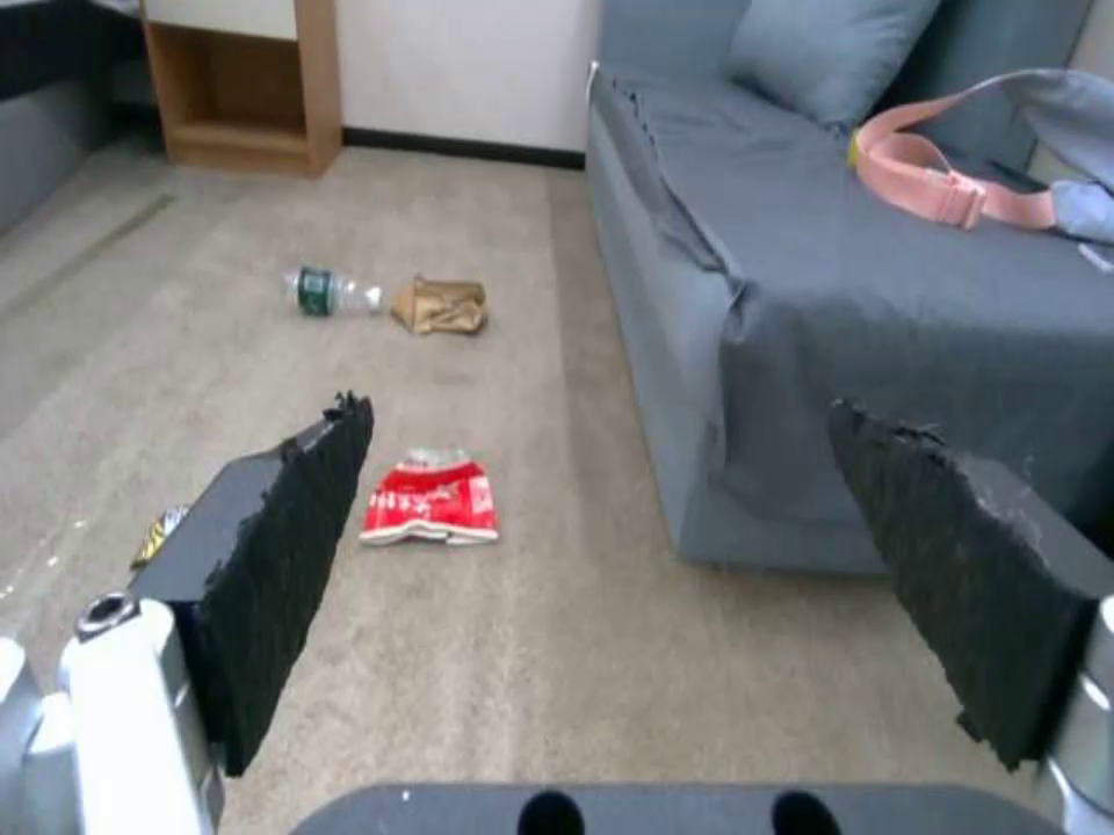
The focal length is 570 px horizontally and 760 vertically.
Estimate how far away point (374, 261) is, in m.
1.286
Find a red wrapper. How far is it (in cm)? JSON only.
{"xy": [432, 502], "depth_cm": 73.6}
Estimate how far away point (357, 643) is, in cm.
61.0
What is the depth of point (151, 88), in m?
1.742
